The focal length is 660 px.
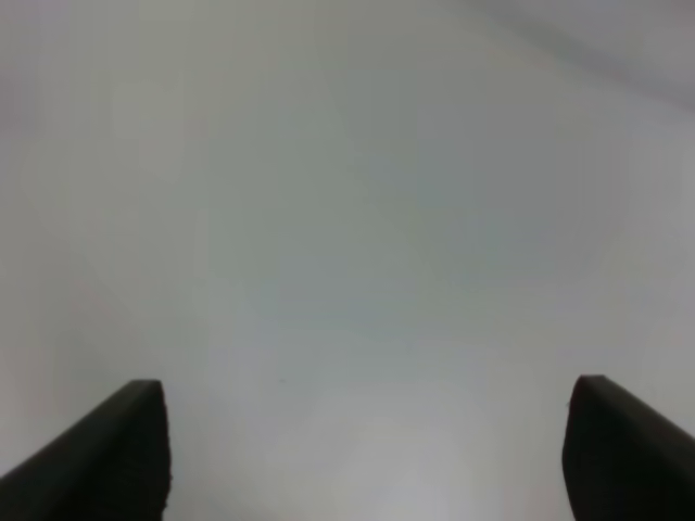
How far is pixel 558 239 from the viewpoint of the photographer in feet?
1.030

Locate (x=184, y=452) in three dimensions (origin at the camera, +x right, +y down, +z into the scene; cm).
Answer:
(-8.0, 8.9, 31.4)

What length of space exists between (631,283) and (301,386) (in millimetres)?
167

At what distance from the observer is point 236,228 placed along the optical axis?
298 mm

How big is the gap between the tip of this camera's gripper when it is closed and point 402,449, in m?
0.210

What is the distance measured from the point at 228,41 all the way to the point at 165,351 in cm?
14.1

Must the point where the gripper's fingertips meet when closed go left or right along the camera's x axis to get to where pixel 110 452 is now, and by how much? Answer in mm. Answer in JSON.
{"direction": "left", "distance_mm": 39}

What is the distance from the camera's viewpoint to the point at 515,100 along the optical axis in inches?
11.76

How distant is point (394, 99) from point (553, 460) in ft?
0.646

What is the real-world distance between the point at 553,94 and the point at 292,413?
191 mm

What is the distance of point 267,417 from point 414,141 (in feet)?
0.481

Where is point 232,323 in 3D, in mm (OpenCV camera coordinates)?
(-56, 28, 307)

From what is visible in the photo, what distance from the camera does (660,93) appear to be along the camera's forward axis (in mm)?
304

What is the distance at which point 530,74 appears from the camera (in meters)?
0.297

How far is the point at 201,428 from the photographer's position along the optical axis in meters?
0.313

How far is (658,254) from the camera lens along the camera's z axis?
1.054ft

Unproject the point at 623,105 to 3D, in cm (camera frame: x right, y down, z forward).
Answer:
(12.4, -7.3, 30.4)

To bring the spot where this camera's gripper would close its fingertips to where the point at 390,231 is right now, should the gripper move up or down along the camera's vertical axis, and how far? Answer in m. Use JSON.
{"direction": "up", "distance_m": 0.045}

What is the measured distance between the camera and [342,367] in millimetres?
315

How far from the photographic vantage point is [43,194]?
11.25 inches

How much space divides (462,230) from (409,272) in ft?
0.103

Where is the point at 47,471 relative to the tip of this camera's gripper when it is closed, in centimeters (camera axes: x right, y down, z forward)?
(-4.4, -0.3, -3.5)
